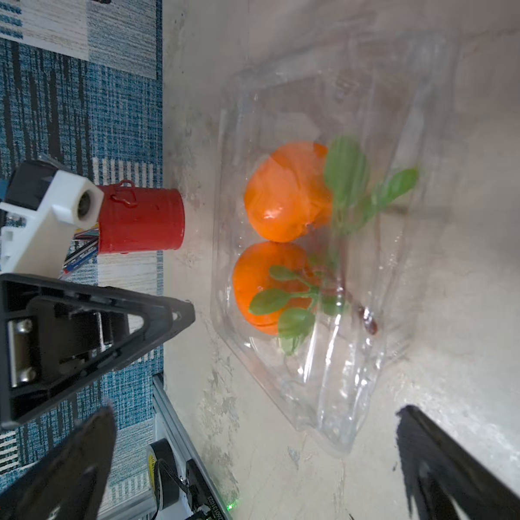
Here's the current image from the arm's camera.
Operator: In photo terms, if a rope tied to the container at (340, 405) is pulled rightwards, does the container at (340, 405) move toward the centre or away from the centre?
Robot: Away from the centre
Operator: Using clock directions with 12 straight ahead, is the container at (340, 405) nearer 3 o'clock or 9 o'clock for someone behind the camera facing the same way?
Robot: 3 o'clock
